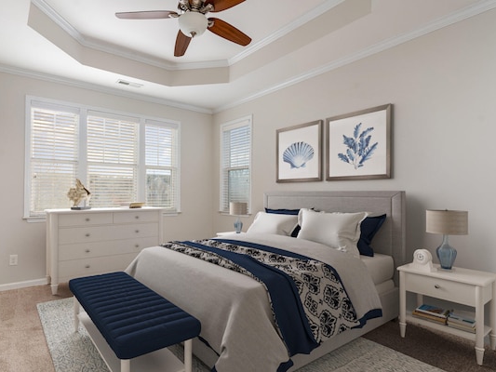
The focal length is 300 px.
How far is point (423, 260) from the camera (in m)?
2.57
